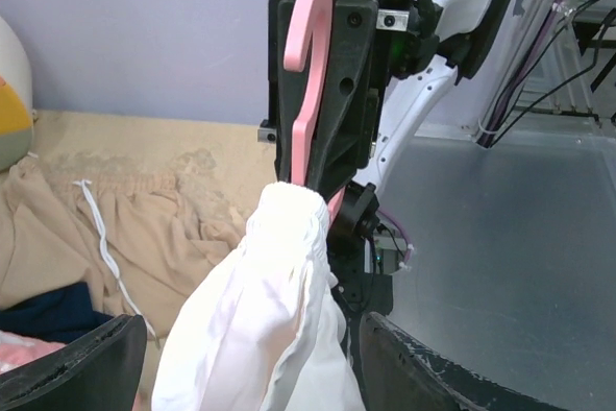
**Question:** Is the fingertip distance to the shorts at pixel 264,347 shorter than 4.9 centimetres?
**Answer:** Yes

